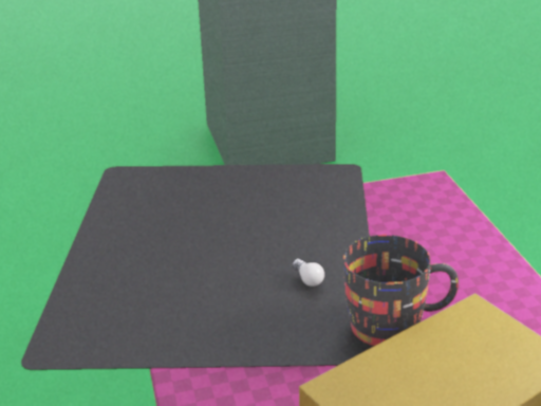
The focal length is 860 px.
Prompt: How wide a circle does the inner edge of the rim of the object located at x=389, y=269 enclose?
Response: Approx. 3.8 in

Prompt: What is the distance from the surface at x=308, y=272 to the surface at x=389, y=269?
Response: Approx. 4.1 in

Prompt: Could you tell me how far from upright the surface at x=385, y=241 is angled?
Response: Approx. 1 degree

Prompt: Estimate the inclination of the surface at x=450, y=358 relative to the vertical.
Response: Approx. 90 degrees

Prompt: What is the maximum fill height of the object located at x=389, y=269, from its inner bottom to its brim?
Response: Approx. 3.6 in

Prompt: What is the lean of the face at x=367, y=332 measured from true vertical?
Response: Approx. 10 degrees

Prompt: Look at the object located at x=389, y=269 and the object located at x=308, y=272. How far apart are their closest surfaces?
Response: Approx. 2.4 in

